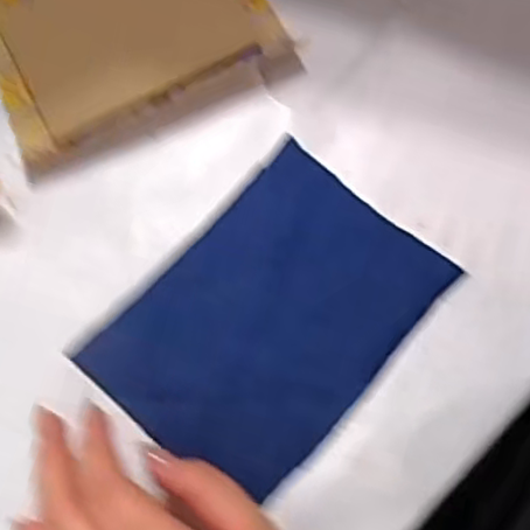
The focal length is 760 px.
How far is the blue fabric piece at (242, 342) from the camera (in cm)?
40.4
